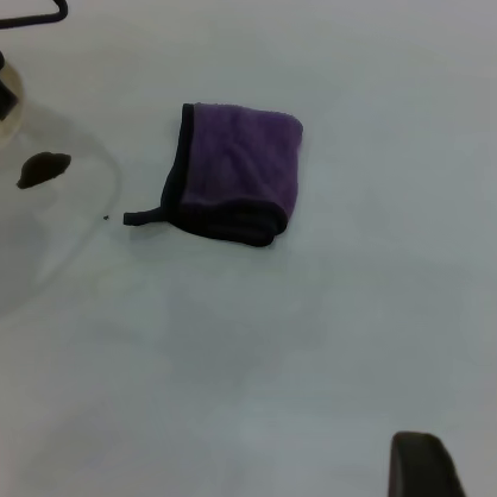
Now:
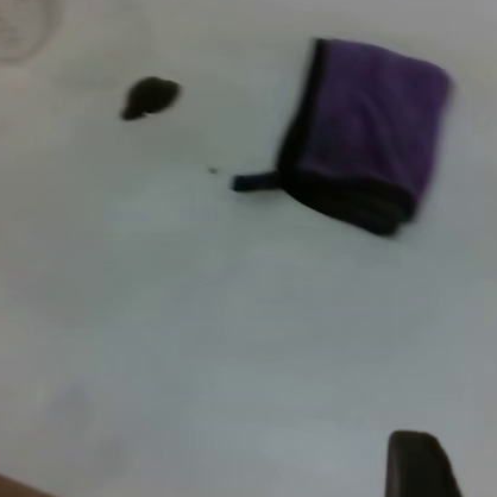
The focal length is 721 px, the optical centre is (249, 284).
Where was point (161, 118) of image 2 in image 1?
[56, 183]
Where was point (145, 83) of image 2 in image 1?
[39, 158]
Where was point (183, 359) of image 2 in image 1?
[97, 376]
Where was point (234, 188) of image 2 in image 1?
[125, 223]
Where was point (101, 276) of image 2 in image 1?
[12, 317]
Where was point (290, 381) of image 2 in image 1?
[199, 378]
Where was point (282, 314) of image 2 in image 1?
[184, 323]
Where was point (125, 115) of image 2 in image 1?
[22, 185]
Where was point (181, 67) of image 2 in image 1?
[70, 142]
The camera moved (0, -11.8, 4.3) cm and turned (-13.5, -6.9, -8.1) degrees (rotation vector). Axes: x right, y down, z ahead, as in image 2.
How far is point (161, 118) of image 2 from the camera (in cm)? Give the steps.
Match in image 1: (56, 183)
Lens distortion: small
Without the rotation = (56, 183) rotated by (13.5, 6.9, 8.1) degrees = (166, -16)
Disparity in y = -16 - 118 = -134 px
Pixels from centre = -16 - 284 = -300 px
Depth = (focal length * move down - pixels from centre * move ahead) / disparity = (721 * (-11.8) - (-300) * 4.3) / (-134) = (-8507.8 - (-1290)) / (-134) = -7217.8 / (-134) = 53.9 cm
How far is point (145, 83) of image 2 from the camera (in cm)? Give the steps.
Match in image 1: (39, 158)
Lens distortion: small
Without the rotation = (39, 158) rotated by (13.5, 6.9, 8.1) degrees = (151, -46)
Disparity in y = -46 - 83 = -129 px
Pixels from centre = -46 - 284 = -330 px
Depth = (focal length * move down - pixels from centre * move ahead) / disparity = (721 * (-11.8) - (-330) * 4.3) / (-129) = (-8507.8 - (-1419)) / (-129) = -7088.8 / (-129) = 55.0 cm
